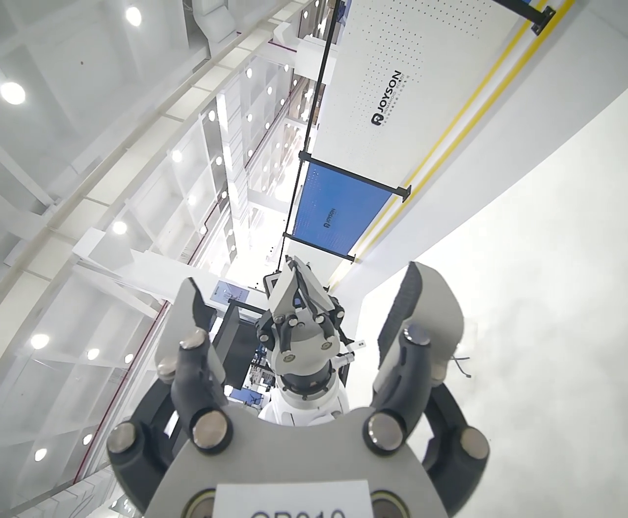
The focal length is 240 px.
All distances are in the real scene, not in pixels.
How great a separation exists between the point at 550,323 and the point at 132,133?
12.458 feet

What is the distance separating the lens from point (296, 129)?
232.51 inches

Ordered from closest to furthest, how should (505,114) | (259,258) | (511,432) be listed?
(511,432)
(505,114)
(259,258)

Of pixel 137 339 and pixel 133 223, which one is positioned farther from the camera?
pixel 137 339

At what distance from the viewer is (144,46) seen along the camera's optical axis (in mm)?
2772

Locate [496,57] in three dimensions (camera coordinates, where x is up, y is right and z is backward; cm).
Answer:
(128.4, 122.6, -132.4)

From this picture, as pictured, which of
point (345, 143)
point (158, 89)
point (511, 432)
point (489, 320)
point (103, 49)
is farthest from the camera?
point (158, 89)

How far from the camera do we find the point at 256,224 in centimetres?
565.7

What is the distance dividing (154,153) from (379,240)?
109.45 inches

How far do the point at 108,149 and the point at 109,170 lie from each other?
1.835ft

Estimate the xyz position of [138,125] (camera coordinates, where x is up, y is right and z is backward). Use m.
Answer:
(1.751, -2.125, -2.980)

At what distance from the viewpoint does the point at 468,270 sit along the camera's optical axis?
0.363 m

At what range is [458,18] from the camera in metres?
1.223

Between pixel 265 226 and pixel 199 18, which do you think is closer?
pixel 199 18

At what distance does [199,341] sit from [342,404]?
274 millimetres

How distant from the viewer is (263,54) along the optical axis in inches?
174.54

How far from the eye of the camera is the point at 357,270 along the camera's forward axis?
3.117 meters

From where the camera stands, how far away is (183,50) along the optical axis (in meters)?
3.358

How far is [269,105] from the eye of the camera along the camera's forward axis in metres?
5.347

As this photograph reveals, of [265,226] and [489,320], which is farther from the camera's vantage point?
[265,226]

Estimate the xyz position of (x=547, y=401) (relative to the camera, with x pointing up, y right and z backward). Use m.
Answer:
(-0.128, 0.223, -0.196)

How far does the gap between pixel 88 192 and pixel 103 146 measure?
2.633 ft

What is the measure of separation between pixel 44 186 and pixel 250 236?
3677 millimetres
